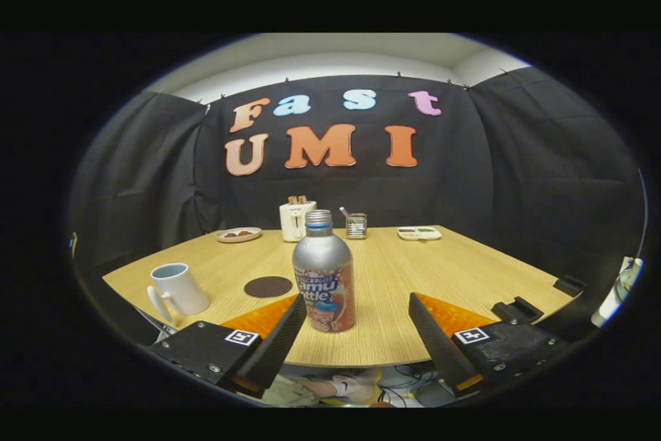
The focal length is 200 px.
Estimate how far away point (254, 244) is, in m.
0.662
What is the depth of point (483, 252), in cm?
48.3
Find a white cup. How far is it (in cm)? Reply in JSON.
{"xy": [192, 304], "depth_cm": 21.7}
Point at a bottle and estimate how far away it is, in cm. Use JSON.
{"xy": [320, 255], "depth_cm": 18.4}
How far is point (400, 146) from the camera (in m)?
0.861
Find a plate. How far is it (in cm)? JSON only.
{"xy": [250, 228], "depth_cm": 83.4}
